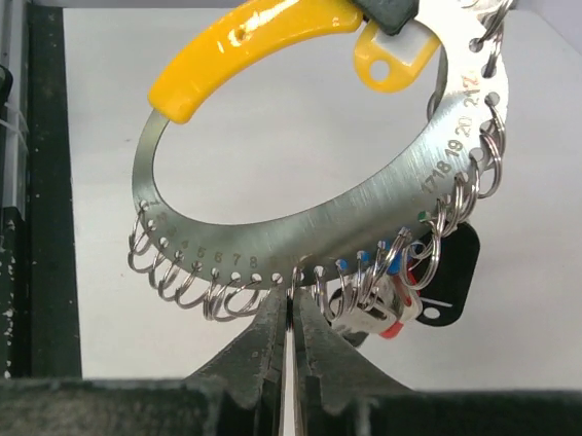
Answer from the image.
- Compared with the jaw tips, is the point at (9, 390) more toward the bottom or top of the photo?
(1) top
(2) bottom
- 2
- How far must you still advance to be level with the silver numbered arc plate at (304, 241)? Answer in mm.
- 8 mm
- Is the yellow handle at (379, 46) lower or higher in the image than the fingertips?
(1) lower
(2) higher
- 2
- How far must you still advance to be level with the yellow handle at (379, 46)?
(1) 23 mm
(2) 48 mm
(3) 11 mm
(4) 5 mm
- 2
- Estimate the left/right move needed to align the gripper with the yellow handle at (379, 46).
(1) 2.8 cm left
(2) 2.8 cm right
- 2
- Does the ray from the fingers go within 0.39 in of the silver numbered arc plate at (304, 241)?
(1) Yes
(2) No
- 2
